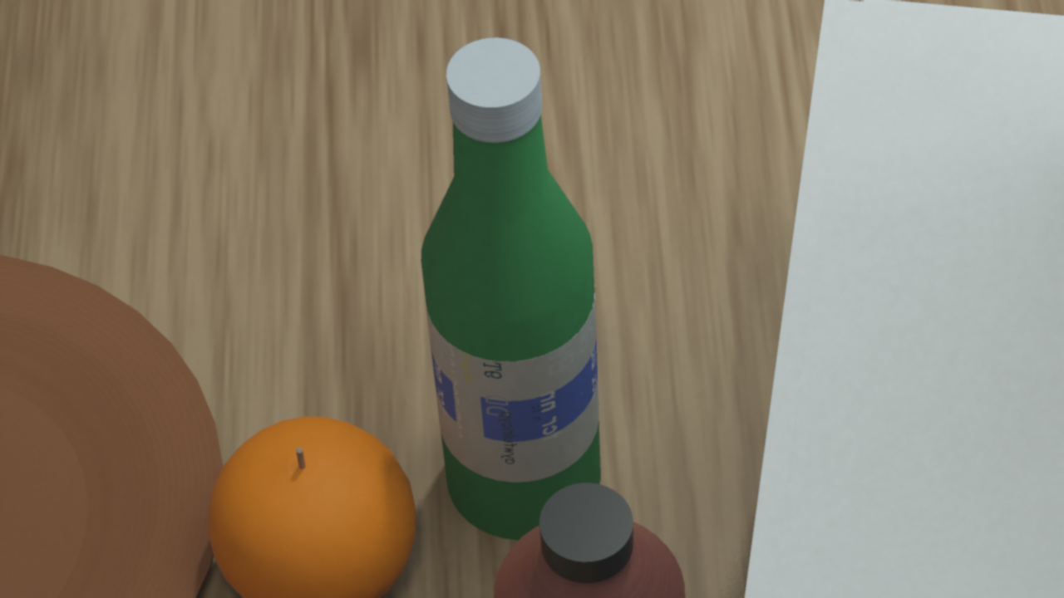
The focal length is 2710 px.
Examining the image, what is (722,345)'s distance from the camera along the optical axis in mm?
1085

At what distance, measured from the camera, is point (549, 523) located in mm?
867

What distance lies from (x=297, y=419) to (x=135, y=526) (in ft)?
0.276

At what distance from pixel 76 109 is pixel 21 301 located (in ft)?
0.379

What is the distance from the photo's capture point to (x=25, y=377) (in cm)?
108.2

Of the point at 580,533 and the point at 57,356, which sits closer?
the point at 580,533

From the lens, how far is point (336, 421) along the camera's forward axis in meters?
0.997

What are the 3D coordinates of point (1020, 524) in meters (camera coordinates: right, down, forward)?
(0.138, 0.064, 0.766)

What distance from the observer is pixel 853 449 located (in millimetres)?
784

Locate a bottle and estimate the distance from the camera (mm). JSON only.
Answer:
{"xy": [509, 303], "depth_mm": 920}

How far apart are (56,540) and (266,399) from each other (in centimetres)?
10.1

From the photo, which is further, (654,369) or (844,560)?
(654,369)

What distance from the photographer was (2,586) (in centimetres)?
102.5

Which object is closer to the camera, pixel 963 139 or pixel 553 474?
pixel 963 139

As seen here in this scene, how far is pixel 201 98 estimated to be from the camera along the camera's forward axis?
3.864 ft

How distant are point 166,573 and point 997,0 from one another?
0.451 m

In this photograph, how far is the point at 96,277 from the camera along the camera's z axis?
1.119 meters

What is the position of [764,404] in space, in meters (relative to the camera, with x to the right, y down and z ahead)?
(0.091, 0.041, 1.067)
